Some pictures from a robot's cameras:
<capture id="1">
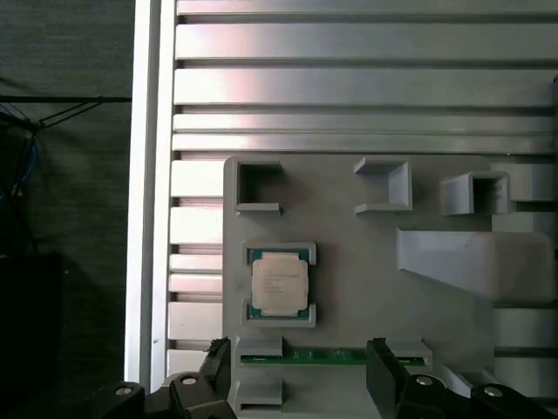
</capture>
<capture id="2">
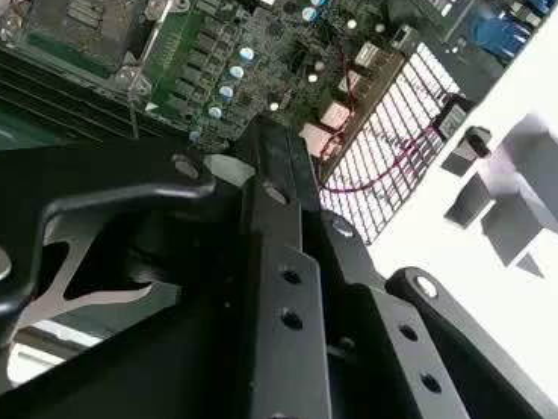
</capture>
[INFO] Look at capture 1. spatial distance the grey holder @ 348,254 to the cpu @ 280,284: 61 mm
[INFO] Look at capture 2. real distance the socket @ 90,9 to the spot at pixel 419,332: 293 mm
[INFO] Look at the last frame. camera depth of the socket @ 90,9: 325 mm
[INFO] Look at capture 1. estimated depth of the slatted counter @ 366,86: 292 mm
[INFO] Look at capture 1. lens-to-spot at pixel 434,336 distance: 276 mm
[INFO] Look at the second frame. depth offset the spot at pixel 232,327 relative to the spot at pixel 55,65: -259 mm
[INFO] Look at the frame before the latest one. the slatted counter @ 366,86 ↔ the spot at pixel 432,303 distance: 186 mm
